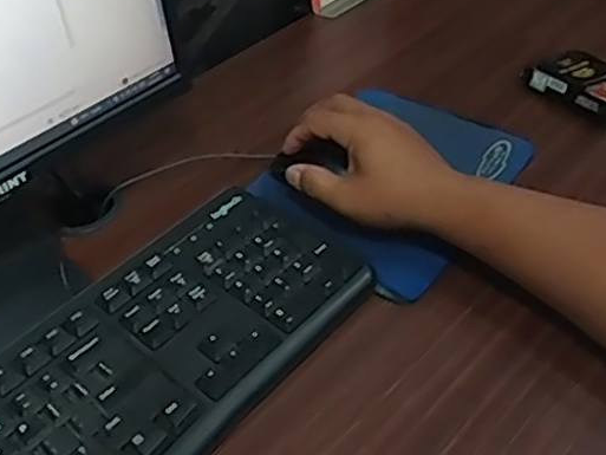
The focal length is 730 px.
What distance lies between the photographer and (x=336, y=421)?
1.457 ft

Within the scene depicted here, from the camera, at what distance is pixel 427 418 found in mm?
442

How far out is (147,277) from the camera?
0.510m

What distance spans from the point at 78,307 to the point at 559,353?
0.314 m

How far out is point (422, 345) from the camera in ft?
1.586

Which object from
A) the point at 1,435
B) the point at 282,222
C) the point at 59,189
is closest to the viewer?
the point at 1,435

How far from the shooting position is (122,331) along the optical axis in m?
0.478

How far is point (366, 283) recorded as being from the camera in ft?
1.654

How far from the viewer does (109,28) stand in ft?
1.696

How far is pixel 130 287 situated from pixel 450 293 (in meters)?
0.222

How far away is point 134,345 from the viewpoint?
46.9 centimetres

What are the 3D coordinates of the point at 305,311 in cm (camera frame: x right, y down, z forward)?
(0.2, 5.5, 48.2)

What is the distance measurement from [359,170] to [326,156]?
0.050m

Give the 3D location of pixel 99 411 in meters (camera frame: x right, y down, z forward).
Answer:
(-0.119, 0.108, 0.436)

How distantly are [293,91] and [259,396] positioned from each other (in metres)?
0.437

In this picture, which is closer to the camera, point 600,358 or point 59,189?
point 600,358

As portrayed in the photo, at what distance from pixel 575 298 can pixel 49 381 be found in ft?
1.076

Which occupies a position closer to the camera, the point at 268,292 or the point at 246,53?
the point at 268,292

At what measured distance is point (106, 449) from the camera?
1.372ft

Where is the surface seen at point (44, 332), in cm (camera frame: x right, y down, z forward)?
(-16.8, 6.8, 48.0)

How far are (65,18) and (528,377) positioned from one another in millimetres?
381

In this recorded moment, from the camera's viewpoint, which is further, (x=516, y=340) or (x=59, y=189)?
(x=59, y=189)

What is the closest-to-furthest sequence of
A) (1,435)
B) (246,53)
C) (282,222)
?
1. (1,435)
2. (282,222)
3. (246,53)
